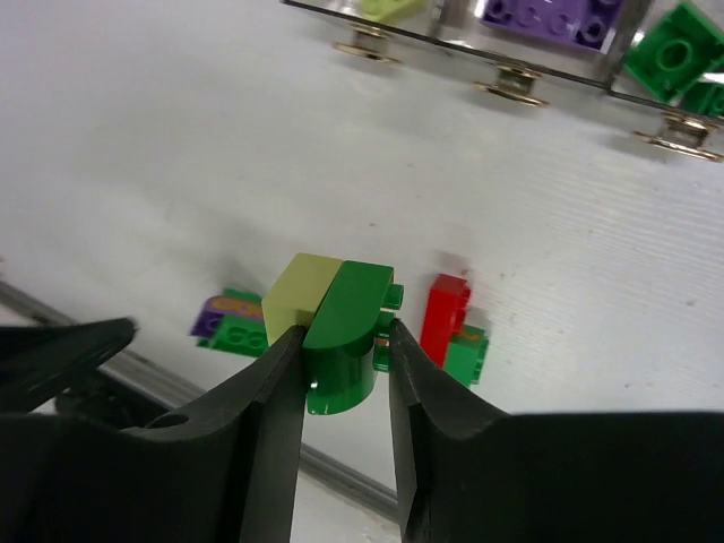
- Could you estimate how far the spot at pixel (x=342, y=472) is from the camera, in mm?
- Approximately 397 millimeters
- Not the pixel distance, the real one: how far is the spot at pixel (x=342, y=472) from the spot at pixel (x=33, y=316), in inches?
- Approximately 15.4 inches
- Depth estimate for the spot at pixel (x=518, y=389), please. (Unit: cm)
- Approximately 30.9 centimeters
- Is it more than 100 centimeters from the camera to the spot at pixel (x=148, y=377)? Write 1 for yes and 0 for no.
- 0
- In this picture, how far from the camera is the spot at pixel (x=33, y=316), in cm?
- Approximately 49.9 centimeters
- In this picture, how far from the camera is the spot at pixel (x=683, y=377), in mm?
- Approximately 267 millimeters
